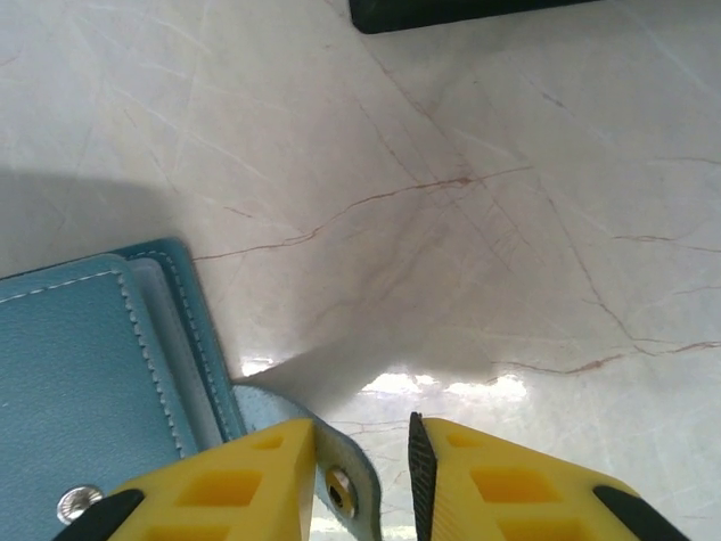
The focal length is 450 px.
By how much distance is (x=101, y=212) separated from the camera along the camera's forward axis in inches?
4.32

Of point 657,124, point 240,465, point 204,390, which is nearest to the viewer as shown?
point 240,465

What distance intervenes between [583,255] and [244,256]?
0.078m

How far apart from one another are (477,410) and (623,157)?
0.219 ft

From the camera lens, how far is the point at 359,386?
115 mm

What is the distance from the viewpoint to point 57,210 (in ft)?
0.364

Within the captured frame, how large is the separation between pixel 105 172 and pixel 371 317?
0.240ft

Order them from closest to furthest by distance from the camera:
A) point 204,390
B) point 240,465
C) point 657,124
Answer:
1. point 240,465
2. point 657,124
3. point 204,390

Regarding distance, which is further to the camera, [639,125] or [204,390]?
[204,390]

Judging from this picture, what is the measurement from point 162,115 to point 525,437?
0.118 metres

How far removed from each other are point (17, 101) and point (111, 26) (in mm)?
30

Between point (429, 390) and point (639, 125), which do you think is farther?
point (429, 390)

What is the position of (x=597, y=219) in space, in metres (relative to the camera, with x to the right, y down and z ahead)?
(0.051, -0.011, 0.097)

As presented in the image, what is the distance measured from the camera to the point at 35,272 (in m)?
0.093

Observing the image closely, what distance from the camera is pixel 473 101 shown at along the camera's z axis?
0.306ft

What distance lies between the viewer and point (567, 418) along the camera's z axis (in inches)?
4.35

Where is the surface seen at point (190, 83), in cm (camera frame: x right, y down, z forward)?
(-3.8, -4.1, 9.9)

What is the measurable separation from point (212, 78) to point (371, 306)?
0.063 metres

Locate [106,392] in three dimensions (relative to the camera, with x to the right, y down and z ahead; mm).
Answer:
(-56, 27, 98)

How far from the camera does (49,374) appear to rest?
0.310ft

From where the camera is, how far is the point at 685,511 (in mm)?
114

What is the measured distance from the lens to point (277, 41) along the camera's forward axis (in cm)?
9.4

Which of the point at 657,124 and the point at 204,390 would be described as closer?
the point at 657,124
